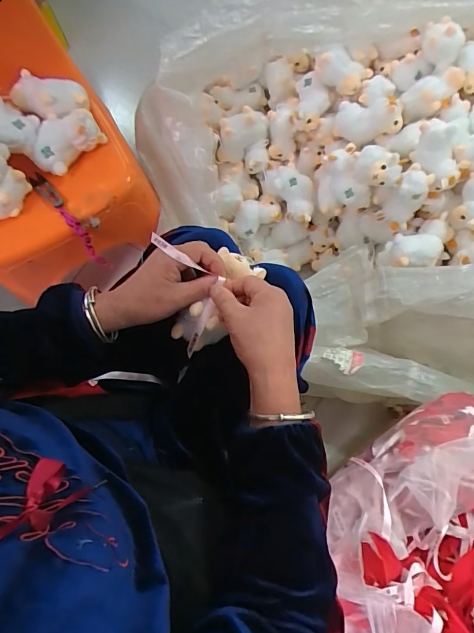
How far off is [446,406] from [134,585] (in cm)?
53.3

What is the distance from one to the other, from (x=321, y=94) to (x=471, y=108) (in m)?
0.28

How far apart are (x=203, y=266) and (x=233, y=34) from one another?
19.52 inches

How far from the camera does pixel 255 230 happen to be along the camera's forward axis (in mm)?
892

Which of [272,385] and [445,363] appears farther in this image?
[445,363]

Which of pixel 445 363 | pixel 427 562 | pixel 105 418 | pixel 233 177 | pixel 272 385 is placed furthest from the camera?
pixel 233 177

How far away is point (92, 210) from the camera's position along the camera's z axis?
2.115 feet

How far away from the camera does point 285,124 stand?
838 millimetres

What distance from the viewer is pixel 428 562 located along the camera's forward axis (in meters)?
0.53

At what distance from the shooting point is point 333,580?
342mm

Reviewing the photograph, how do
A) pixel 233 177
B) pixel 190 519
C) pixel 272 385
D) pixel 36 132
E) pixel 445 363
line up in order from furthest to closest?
pixel 233 177 → pixel 445 363 → pixel 36 132 → pixel 190 519 → pixel 272 385

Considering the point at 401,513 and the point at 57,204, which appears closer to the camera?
the point at 401,513

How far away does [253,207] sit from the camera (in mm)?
866

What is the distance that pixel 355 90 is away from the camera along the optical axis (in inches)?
30.45

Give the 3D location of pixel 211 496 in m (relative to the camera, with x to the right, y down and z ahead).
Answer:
(-0.027, 0.194, 0.424)

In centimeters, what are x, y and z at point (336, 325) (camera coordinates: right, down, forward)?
(18.7, 1.6, 73.8)

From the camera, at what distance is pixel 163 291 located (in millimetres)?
422

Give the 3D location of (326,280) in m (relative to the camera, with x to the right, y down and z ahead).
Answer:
(0.174, -0.071, 0.769)

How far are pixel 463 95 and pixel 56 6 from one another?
1.16 m

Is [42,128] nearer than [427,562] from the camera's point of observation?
No

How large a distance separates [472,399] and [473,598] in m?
0.28

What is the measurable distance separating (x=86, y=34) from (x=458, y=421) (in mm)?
1438

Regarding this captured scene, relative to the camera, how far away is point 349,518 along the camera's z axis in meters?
0.54
